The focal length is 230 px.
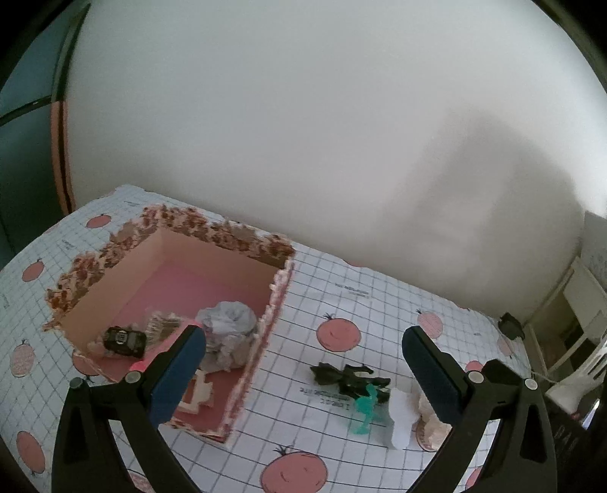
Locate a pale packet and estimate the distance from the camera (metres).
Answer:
[163, 326], 0.241 metres

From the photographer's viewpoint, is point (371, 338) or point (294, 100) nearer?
point (371, 338)

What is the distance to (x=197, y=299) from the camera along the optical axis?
320mm

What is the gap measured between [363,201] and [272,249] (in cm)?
27.0

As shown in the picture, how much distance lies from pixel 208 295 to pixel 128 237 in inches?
5.87

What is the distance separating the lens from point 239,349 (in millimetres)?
227

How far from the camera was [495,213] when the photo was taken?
1.261 ft

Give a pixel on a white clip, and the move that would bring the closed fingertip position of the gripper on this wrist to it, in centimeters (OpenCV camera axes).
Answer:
(197, 394), offset (-11.0, 10.6, 6.7)

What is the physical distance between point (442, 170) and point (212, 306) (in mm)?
490

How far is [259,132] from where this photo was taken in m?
0.453

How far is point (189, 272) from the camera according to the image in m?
0.355

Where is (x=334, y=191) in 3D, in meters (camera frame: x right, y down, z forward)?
(0.070, -0.148, 0.482)

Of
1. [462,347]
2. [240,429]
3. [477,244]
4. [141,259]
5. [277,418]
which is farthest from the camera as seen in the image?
[477,244]

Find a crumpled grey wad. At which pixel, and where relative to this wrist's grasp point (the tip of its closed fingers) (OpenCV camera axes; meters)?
(228,330), offset (-0.078, 0.038, 0.098)

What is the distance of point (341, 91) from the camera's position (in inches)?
14.27

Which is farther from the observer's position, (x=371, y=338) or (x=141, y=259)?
(x=371, y=338)

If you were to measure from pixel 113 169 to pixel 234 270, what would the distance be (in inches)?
31.17

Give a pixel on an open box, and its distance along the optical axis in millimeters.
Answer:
(213,243), 315 millimeters

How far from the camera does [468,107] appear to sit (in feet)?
0.970

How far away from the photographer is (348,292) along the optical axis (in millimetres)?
418

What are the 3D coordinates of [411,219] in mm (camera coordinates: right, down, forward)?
(238, -89, 463)

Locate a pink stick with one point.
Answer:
(139,366)
